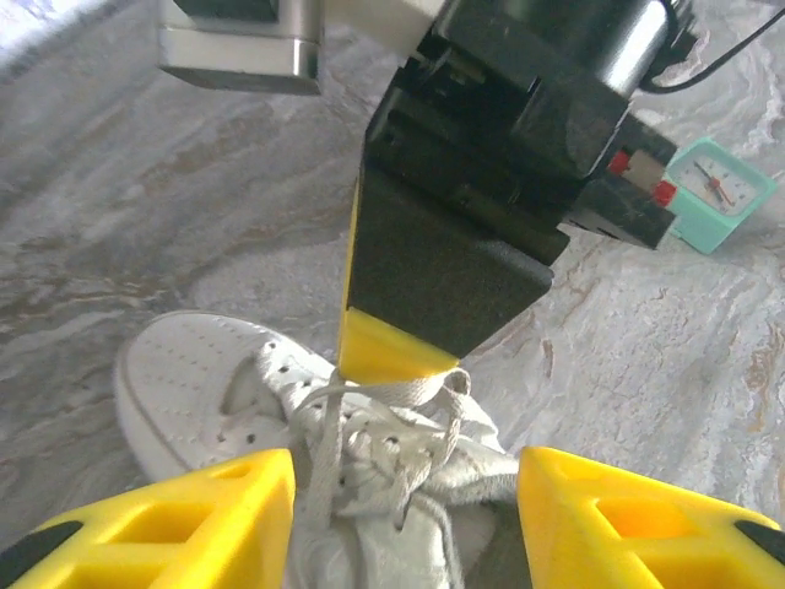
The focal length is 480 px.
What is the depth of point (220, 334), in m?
0.226
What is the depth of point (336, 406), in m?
0.168
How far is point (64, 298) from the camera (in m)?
0.307
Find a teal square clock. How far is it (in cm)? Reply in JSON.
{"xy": [720, 190], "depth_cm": 31.7}
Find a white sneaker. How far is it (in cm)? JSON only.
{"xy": [407, 497], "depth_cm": 14.7}
